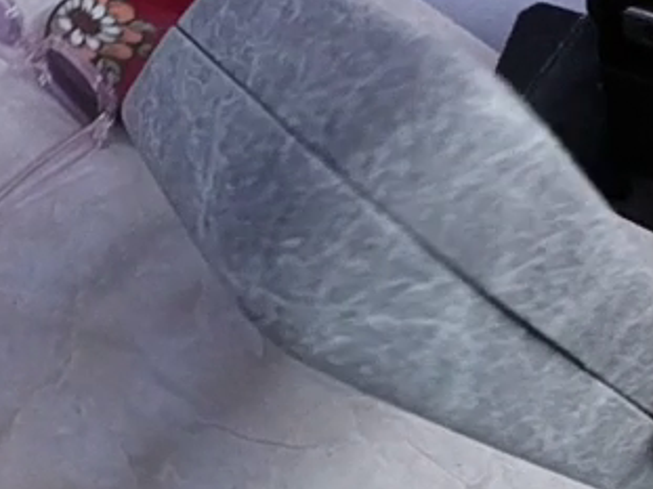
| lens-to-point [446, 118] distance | 72 mm |
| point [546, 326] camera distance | 87 mm |
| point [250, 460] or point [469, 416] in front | Point [469, 416] |
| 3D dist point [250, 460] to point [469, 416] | 213 mm |
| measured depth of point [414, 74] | 72 mm |
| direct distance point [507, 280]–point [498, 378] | 16 mm |
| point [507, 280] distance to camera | 81 mm |
